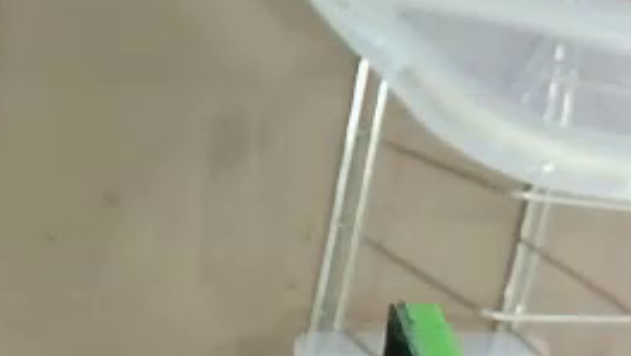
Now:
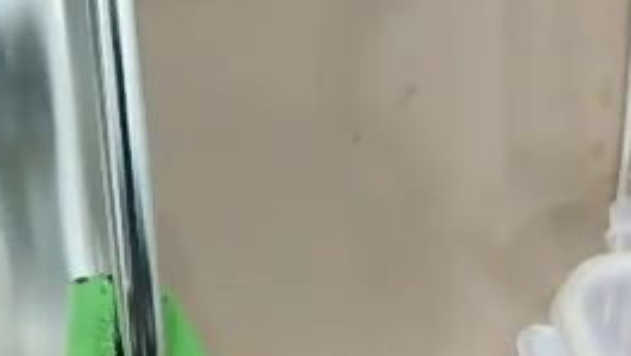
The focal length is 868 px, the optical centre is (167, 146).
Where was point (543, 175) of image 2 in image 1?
[233, 302]
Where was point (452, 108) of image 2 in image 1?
[147, 224]
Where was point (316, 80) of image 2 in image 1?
[14, 176]
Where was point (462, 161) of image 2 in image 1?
[151, 277]
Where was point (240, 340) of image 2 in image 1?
out of view
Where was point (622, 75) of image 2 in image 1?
[326, 213]
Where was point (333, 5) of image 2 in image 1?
[41, 106]
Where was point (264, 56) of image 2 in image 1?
out of view
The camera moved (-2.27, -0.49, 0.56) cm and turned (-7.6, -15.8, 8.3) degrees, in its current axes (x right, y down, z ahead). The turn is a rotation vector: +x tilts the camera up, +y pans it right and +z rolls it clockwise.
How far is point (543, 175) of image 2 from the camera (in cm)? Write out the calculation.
In image 1: (233, 302)
Lens distortion: too large to triangulate
Estimated depth ≈ 31.2 cm
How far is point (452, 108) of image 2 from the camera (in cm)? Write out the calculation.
In image 1: (147, 224)
Lens distortion: too large to triangulate
Estimated depth ≈ 30.5 cm
